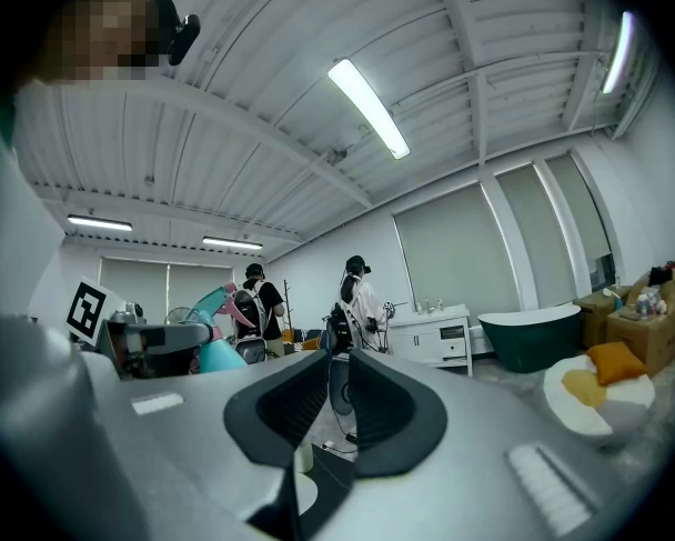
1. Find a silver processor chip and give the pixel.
I don't see any silver processor chip in this image.
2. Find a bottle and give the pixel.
(217, 351)
